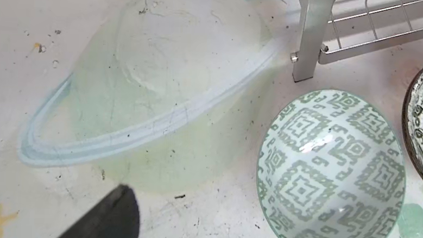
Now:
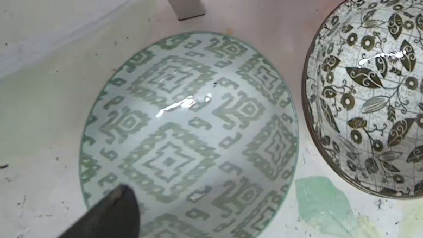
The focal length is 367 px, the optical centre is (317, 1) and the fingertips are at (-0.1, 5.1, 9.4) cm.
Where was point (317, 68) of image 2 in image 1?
[411, 114]
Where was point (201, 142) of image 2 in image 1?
[322, 176]
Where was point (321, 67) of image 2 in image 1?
[412, 113]
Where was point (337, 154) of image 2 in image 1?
out of view
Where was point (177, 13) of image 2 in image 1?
[294, 77]
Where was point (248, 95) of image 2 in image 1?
[355, 138]
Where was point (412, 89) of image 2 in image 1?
out of view
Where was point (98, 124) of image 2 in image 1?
[264, 158]
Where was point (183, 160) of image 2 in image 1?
[311, 189]
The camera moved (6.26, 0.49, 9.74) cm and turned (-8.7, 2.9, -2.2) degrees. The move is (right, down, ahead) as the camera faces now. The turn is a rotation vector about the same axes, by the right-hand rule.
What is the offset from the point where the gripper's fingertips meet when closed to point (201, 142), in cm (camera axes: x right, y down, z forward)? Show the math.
In image 1: (322, 176)
Lens distortion: small
With the camera's turn undone = (322, 176) rotated by (8.7, -2.9, 2.2) degrees = (298, 112)
Parallax in x = 298 − 201 = 97 px
Pixels from centre = 298 − 317 = -19 px
Depth = (focal length × move right − pixels from centre × move ahead) ÷ parallax = (367 × 6.26 − (-19) × 9.74) ÷ 97 = (2297.42 − (-185.06)) ÷ 97 = 2482.48 ÷ 97 = 25.6 cm
Right of the camera ≈ -8.1 cm
Down from the camera ≈ 9.3 cm
From the fingertips = (right, down, depth) − fingertips = (-8.1, 9.3, 25.6) − (-0.1, 5.1, 9.4) = (-8.0, 4.2, 16.2) cm
Between the fingers? no
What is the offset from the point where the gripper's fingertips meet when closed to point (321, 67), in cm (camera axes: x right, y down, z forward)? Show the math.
In image 1: (412, 113)
Lens distortion: small
With the camera's turn undone = (412, 113) rotated by (8.7, -2.9, 2.2) degrees = (386, 56)
Parallax in x = 386 − 321 = 65 px
Pixels from centre = 386 − 317 = 69 px
Depth = (focal length × move right − pixels from centre × move ahead) ÷ parallax = (367 × 6.26 − 69 × 9.74) ÷ 65 = (2297.42 − 672.06) ÷ 65 = 1625.36 ÷ 65 = 25.0 cm
Right of the camera ≈ 0.3 cm
Down from the camera ≈ 4.2 cm
From the fingertips = (right, down, depth) − fingertips = (0.3, 4.2, 25.0) − (-0.1, 5.1, 9.4) = (0.4, -0.9, 15.6) cm
Between the fingers? no
